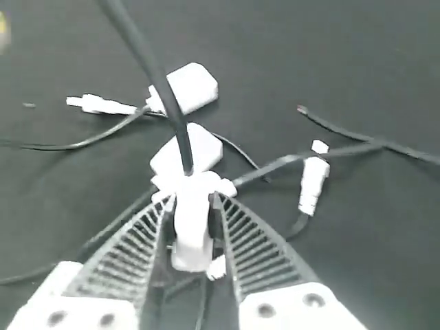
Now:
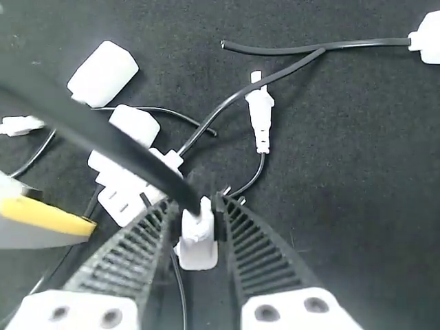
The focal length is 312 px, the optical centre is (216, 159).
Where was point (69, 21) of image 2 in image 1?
[166, 32]
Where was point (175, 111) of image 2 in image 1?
[239, 148]
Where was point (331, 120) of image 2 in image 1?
[372, 208]
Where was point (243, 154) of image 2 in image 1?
[290, 208]
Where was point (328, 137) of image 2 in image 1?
[366, 221]
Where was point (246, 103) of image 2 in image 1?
[303, 165]
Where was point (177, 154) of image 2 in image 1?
[233, 184]
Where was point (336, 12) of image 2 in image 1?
[399, 120]
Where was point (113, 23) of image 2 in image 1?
[205, 50]
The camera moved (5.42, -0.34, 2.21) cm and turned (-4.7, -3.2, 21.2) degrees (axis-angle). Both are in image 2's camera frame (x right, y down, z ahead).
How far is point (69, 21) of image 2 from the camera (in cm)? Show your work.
Match in image 1: (166, 32)
Lens distortion: small
Corrected for the turn = (166, 32) rotated by (4.7, 3.2, -21.2) degrees = (134, 28)
Parallax in x = 134 - 69 = 65 px
Pixels from centre = 134 - 216 = -82 px
Depth = (focal length * move right - pixels from centre * move ahead) / parallax = (312 * 5.42 - (-82) * 2.21) / 65 = (1691.04 - (-181.22)) / 65 = 1872.26 / 65 = 28.8 cm
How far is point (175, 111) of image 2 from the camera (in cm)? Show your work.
Match in image 1: (239, 148)
Lens distortion: small
Corrected for the turn = (239, 148) rotated by (4.7, 3.2, -21.2) degrees = (246, 112)
Parallax in x = 246 - 175 = 71 px
Pixels from centre = 246 - 216 = 30 px
Depth = (focal length * move right - pixels from centre * move ahead) / parallax = (312 * 5.42 - 30 * 2.21) / 71 = (1691.04 - 66.3) / 71 = 1624.74 / 71 = 22.9 cm
